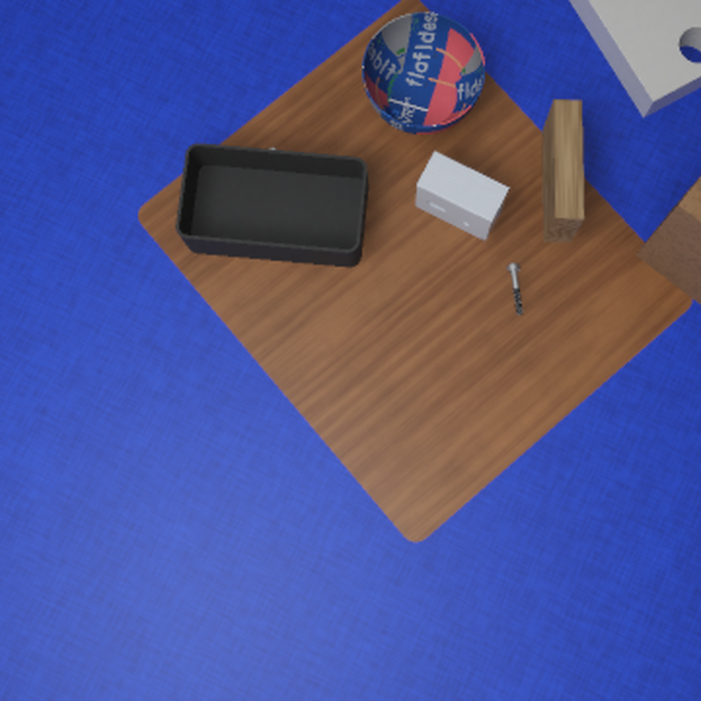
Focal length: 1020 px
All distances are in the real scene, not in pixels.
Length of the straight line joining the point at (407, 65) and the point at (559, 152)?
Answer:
16.9 cm
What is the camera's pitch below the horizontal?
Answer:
80 deg
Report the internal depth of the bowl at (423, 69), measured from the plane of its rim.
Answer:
4.9 cm
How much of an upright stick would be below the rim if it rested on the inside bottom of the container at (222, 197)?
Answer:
4.3 cm
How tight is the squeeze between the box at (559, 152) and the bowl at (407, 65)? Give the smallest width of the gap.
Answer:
5.7 cm
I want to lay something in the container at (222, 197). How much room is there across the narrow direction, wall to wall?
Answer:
7.5 cm
